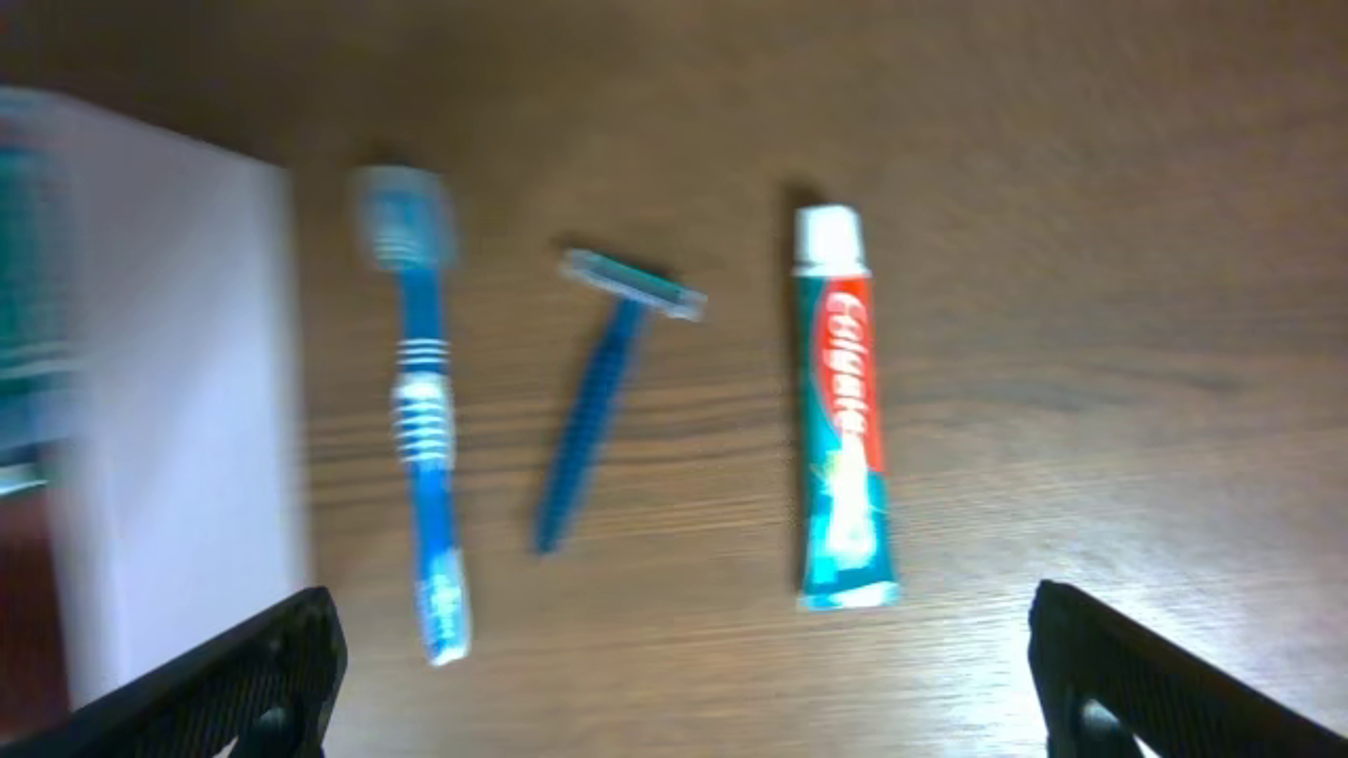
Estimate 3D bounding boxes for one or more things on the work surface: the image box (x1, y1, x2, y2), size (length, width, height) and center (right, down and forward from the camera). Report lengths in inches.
- blue toothbrush: [360, 166, 472, 665]; [7.6, 1.3, 0.7]; [-3.8, 0.6, 10.3] in
- toothpaste tube: [794, 204, 899, 611]; [5.8, 1.3, 0.8]; [2.3, 0.5, 9.8] in

